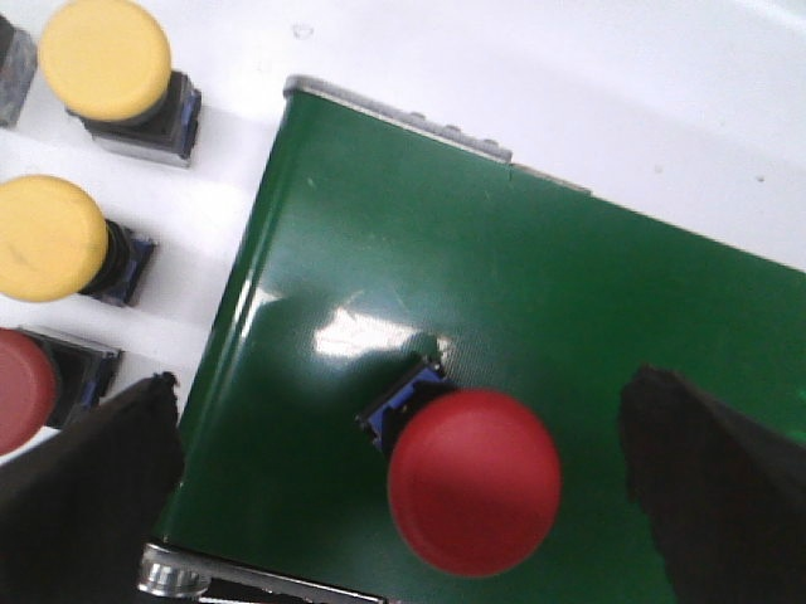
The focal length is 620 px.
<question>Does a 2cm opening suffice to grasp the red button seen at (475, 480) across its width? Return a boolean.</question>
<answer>false</answer>
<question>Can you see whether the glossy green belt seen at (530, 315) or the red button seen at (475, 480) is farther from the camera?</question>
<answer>The glossy green belt, by depth.</answer>
